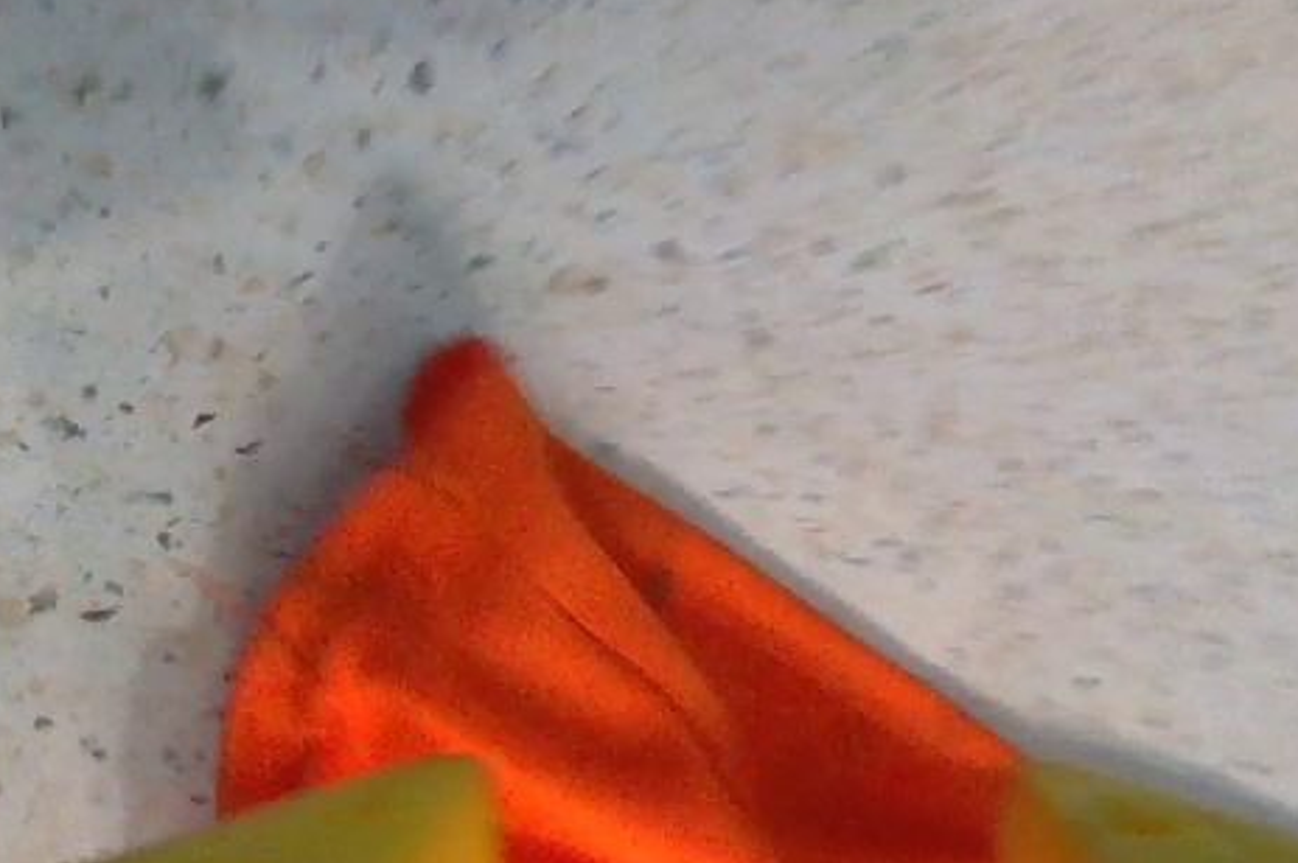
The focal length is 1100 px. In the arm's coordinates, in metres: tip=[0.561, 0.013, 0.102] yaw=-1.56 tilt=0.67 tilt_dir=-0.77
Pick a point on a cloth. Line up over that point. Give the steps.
Cloth: at (749, 813)
Going straight down, the gripper lands at: (513, 655)
Error right in the picture ≈ 0.040 m
Error up in the picture ≈ -0.030 m
Picture right, in the arm's axes = (cos(yaw), sin(yaw)) = (cos(-1.56), sin(-1.56)) = (0.011, -1.000)
Picture up, in the arm's axes = (-sin(yaw), cos(yaw)) = (1.000, 0.011)
Move = error right × picture right + error up × picture up = 0.040 × (0.011, -1.000) + (-0.030) × (1.000, 0.011) = (-0.030, -0.040) m
Goal = tip + move = (0.561, 0.013) + (-0.030, -0.040) = (0.531, -0.027) m
Length of the move = √((-0.030)² + (-0.040)²) = 0.050 m
Lined up before moving (within 0.02 m)? 0.050 ≥ 0.02, so no
